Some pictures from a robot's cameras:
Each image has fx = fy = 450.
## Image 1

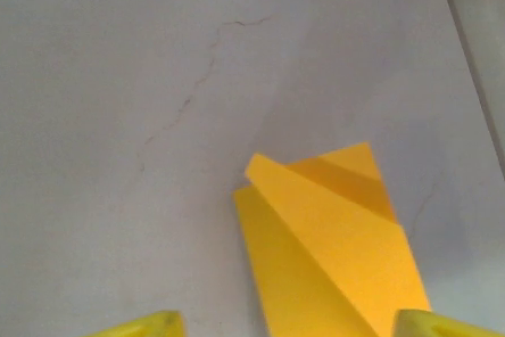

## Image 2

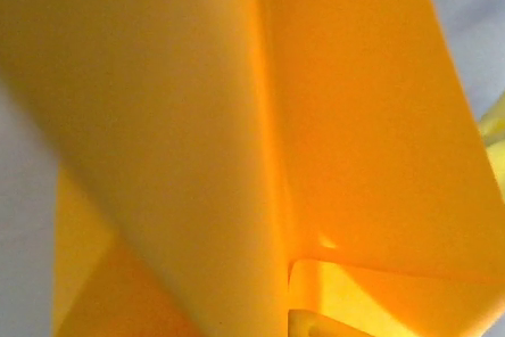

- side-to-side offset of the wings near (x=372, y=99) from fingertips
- right: 1.7 cm
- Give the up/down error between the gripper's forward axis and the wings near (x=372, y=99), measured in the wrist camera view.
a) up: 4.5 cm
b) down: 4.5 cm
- a
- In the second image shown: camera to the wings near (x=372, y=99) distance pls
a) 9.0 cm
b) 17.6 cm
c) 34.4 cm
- a
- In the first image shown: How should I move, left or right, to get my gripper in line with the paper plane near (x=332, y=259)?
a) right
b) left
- a
